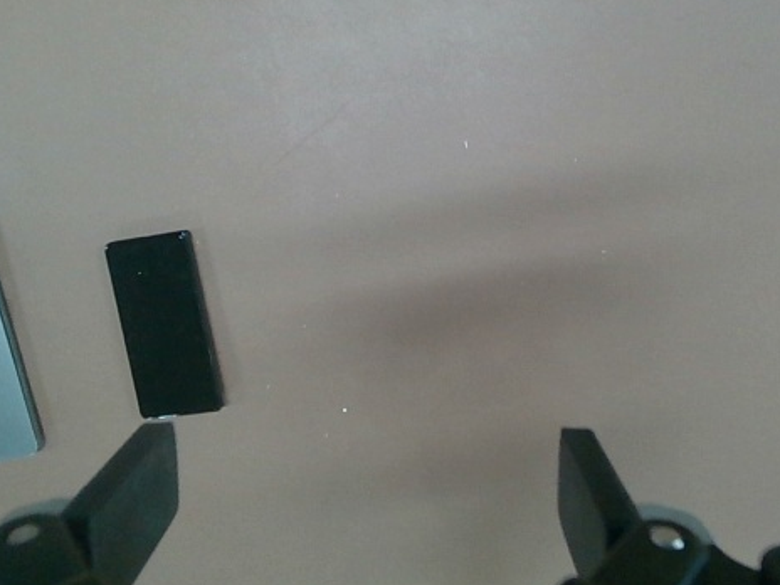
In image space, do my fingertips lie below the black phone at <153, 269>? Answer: Yes
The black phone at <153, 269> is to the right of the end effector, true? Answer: No
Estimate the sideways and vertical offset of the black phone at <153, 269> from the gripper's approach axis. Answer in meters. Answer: Left by 0.207 m, down by 0.038 m
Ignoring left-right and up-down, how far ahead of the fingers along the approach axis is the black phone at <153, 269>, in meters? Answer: 0.381 m
